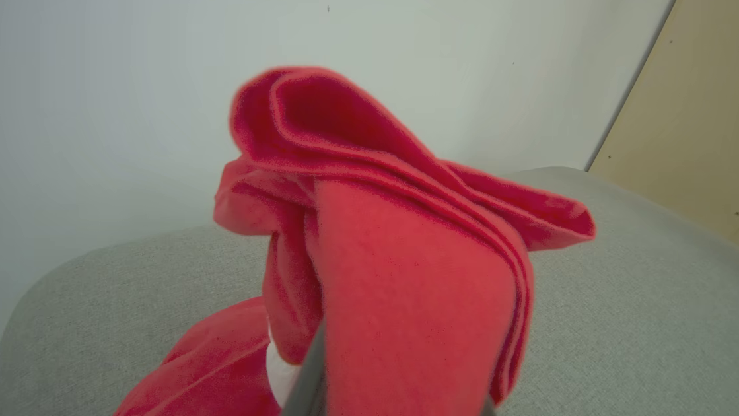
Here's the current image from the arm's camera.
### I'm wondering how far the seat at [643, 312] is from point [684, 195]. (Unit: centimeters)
89.7 centimetres

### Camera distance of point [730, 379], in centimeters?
30.8 centimetres

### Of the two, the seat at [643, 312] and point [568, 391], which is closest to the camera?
point [568, 391]

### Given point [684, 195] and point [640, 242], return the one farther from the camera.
point [684, 195]

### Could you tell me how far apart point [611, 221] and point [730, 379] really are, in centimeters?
27.1 centimetres

